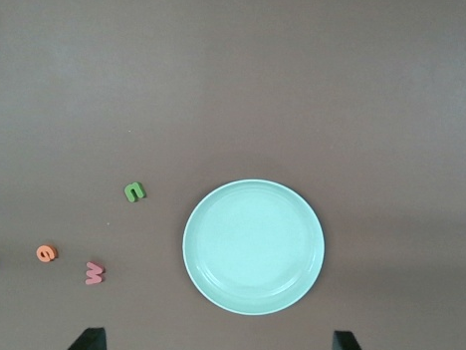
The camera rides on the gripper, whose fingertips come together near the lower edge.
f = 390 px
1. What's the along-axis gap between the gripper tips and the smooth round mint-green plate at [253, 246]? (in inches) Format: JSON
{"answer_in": 15.5}
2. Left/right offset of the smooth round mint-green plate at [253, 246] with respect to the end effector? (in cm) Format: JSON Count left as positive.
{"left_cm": -2.2}
